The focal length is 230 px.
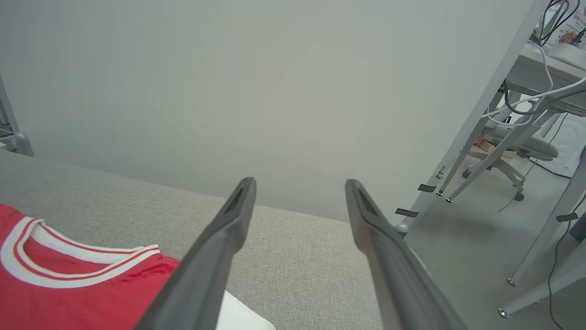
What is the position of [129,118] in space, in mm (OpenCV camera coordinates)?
(-419, -117, 568)

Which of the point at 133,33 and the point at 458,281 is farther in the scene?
the point at 458,281

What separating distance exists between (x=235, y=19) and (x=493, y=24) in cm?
50.5

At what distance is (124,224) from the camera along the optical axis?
30.8 cm

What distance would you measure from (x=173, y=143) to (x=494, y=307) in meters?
1.27

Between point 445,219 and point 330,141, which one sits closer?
point 330,141

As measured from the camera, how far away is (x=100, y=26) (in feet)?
1.53

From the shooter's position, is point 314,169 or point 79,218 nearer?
point 79,218

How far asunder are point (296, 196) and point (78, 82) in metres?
0.62

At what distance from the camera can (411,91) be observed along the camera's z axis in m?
0.49

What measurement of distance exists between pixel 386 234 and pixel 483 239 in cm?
154.4

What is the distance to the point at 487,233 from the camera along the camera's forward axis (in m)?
1.23

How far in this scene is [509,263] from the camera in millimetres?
1051

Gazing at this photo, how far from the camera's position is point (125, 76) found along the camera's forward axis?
515mm

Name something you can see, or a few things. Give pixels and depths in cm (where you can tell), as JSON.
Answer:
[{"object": "pale wall", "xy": [275, 91], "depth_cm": 51.0}, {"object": "worktop", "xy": [297, 256], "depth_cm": 33.3}, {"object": "chair", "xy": [517, 146]}]

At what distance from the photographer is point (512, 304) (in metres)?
0.76

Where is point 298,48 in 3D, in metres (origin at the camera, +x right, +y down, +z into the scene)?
(0.014, -0.239, 0.463)

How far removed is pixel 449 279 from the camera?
91.8cm
